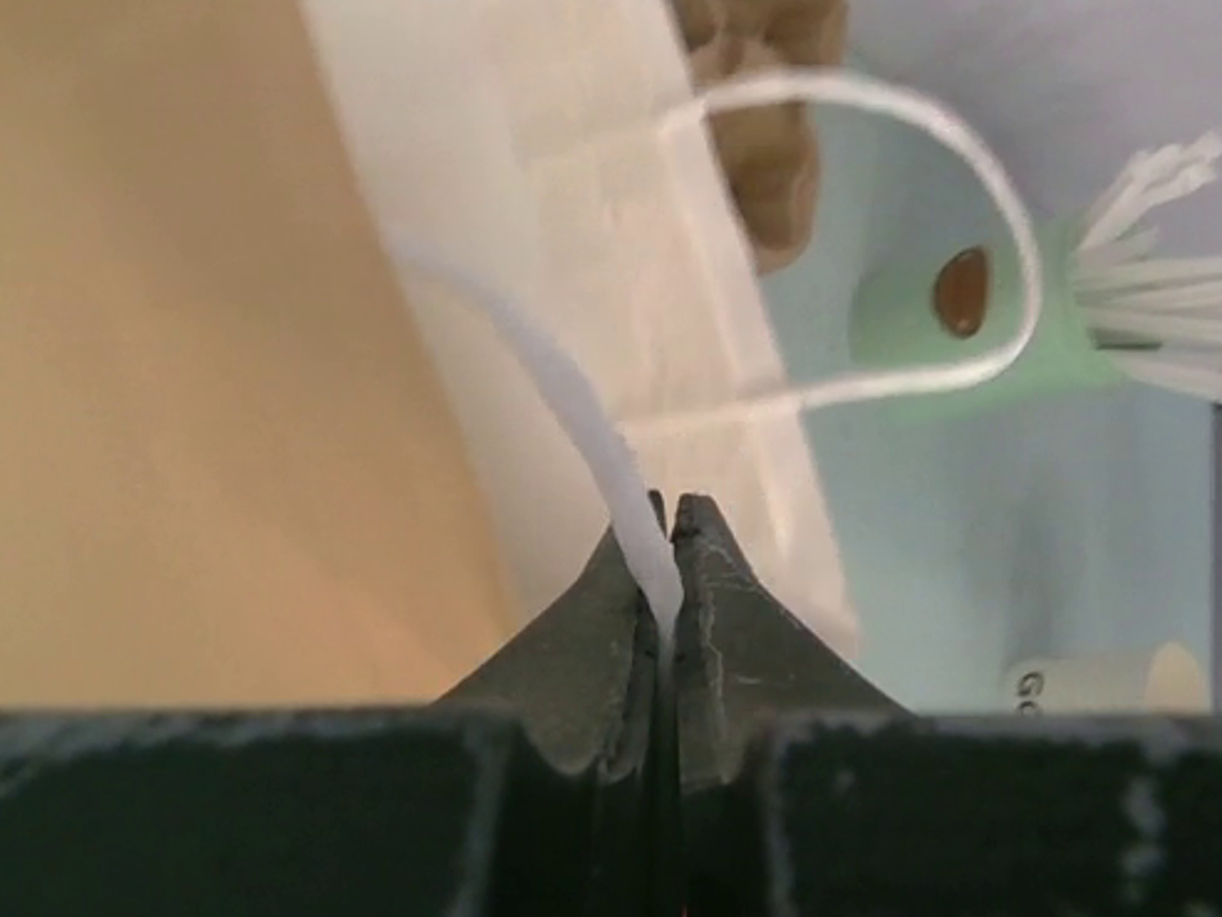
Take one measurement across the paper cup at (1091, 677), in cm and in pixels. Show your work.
True span ≈ 12.4 cm
Edge pixels: (1007, 677), (1205, 677)
Span in pixels = 1205 - 1007 = 198 px
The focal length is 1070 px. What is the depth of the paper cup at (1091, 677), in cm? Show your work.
Distance = focal length × true span / span in pixels = 1070 × 12.4 / 198 = 67.0 cm
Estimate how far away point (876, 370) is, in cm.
67.3
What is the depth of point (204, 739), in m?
0.034
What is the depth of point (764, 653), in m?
0.088
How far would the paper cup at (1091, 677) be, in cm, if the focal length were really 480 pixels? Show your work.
Distance = focal length × true span / span in pixels = 480 × 12.4 / 198 = 30.1 cm
